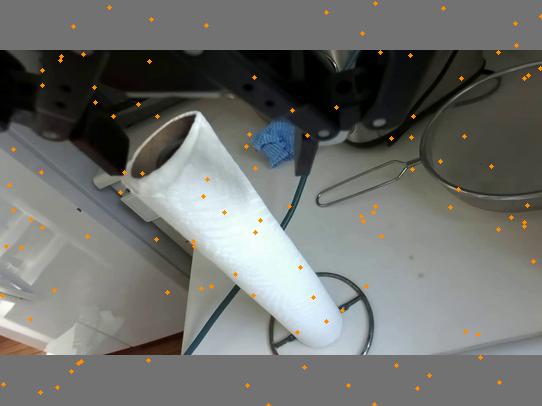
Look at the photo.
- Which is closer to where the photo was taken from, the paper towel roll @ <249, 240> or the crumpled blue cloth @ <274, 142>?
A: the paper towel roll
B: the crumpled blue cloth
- A
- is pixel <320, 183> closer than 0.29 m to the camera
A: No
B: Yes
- A
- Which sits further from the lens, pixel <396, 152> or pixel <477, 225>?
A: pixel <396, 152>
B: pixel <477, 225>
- A
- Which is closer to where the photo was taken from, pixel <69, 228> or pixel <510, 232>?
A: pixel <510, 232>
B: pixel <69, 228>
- A
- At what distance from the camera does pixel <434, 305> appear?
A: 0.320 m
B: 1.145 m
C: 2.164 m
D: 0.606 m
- A
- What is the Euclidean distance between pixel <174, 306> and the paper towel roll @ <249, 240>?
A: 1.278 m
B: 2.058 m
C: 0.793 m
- A
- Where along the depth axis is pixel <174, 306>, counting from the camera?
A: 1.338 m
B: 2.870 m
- A
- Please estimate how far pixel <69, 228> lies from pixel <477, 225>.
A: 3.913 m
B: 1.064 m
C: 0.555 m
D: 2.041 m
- B
